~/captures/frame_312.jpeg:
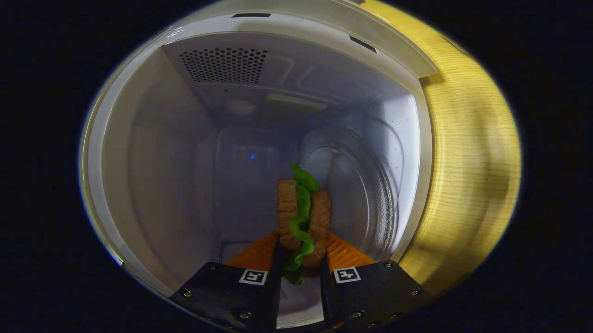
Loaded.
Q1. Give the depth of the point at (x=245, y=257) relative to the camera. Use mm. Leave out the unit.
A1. 76

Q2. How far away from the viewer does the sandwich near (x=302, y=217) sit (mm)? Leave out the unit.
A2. 102

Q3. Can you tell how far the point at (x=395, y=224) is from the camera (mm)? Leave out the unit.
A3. 89

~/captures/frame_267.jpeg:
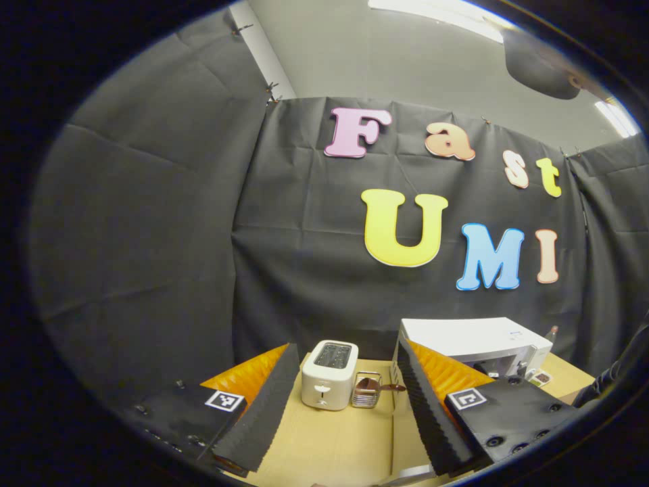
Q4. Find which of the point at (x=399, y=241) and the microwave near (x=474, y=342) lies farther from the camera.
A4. point at (x=399, y=241)

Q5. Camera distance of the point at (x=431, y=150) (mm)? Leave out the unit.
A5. 819

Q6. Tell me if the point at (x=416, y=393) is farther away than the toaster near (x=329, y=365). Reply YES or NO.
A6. NO.

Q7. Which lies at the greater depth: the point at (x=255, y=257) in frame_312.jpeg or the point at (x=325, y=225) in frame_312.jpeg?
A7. point at (x=325, y=225) in frame_312.jpeg

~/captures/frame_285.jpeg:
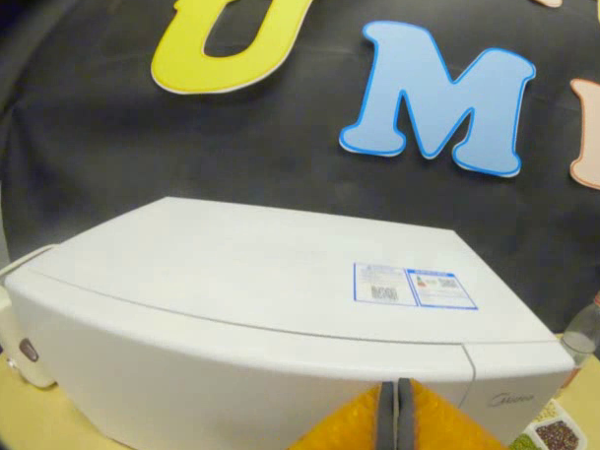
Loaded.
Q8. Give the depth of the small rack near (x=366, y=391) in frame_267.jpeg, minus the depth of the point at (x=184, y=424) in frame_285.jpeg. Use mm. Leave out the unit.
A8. 277

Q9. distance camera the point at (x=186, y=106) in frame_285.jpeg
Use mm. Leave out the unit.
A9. 535

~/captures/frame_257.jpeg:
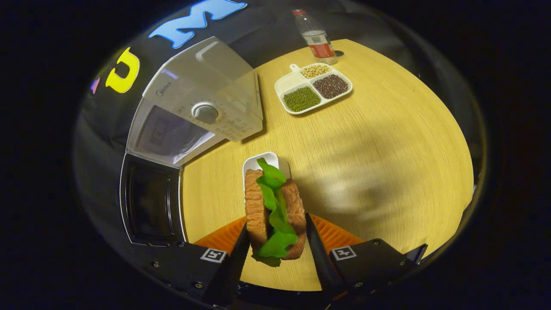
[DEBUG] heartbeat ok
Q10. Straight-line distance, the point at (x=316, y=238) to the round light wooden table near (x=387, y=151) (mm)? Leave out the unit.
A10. 179

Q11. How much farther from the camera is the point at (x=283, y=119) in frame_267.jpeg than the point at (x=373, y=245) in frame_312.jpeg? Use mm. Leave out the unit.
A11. 809

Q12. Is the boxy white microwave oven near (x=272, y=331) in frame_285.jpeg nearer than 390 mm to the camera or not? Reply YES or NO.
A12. YES.

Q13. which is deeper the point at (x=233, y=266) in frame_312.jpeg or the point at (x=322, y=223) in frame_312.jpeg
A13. point at (x=322, y=223) in frame_312.jpeg

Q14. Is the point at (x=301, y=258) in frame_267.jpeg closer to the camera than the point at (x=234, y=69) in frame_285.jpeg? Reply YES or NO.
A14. NO.

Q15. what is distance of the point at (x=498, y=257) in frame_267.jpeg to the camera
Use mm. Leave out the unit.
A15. 713

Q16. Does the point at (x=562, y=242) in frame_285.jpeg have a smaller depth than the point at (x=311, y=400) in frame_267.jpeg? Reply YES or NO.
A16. NO.

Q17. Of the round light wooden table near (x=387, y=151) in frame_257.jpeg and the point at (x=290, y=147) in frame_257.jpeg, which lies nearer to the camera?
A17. round light wooden table near (x=387, y=151) in frame_257.jpeg

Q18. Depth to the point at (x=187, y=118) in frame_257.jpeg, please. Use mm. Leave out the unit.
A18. 195

